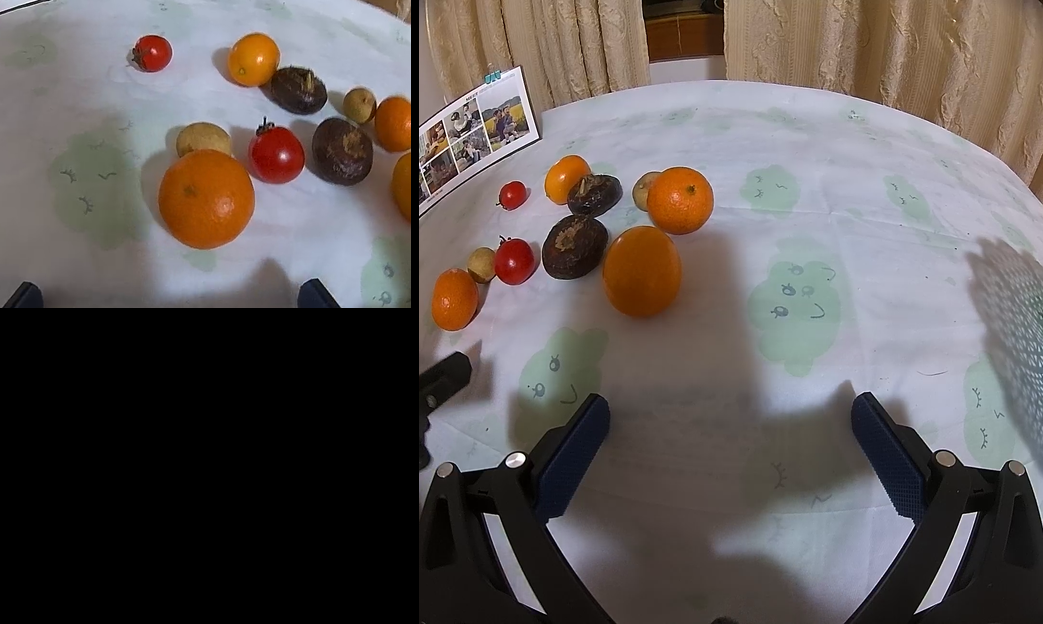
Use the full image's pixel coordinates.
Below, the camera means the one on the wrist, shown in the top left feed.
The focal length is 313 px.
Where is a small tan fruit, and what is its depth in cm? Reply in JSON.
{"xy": [203, 140], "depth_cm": 14.4}
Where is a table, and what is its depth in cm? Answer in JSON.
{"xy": [22, 215], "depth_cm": 13.4}
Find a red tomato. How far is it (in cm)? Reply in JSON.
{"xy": [276, 154], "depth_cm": 14.2}
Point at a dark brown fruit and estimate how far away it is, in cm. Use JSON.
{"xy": [343, 149], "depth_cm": 14.9}
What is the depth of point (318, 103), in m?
0.185
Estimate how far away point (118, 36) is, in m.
0.242
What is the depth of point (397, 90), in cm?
24.2
